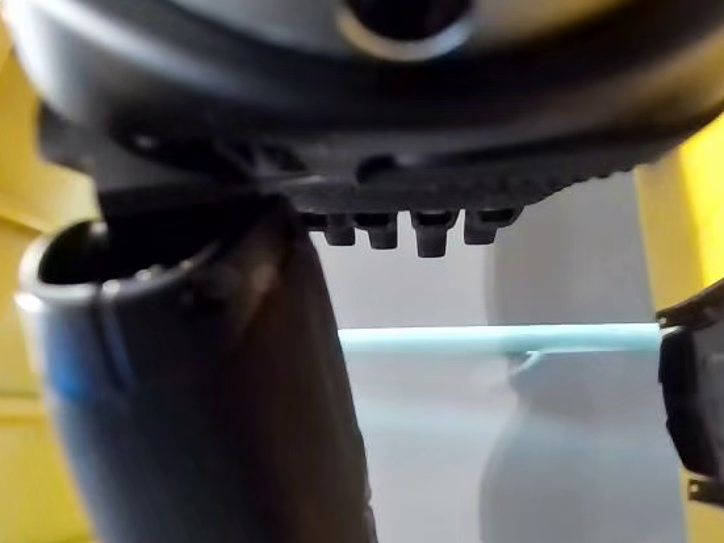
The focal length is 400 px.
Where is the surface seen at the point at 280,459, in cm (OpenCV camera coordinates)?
(-1.2, 2.8, 6.0)

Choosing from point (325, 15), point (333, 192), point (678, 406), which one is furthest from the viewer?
point (678, 406)

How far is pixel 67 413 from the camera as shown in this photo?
1.53 inches

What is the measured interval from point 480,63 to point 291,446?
0.065 meters

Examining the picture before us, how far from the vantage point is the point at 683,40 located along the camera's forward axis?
0.060 metres

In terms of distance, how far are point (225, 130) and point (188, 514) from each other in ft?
0.228

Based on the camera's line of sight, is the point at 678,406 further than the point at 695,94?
Yes

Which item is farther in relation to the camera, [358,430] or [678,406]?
[678,406]

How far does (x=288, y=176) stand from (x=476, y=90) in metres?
0.033

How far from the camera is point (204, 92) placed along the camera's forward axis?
6.2cm

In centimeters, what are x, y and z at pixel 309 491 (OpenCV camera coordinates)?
(-0.9, 3.9, 7.1)

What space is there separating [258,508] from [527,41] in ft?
0.306

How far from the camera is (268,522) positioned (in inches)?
3.03

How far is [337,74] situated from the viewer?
0.204 feet

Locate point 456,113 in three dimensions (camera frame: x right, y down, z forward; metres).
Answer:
(0.015, -0.026, 0.064)

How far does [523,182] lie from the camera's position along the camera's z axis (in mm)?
61

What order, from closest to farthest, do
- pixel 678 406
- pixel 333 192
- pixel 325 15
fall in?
pixel 325 15
pixel 333 192
pixel 678 406

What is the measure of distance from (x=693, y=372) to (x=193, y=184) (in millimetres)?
177

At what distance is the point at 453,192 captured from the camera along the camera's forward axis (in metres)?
0.078

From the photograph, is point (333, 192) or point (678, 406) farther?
point (678, 406)

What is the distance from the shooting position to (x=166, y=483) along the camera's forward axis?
7.1 centimetres

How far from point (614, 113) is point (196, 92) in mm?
66

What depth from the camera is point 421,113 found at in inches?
2.54
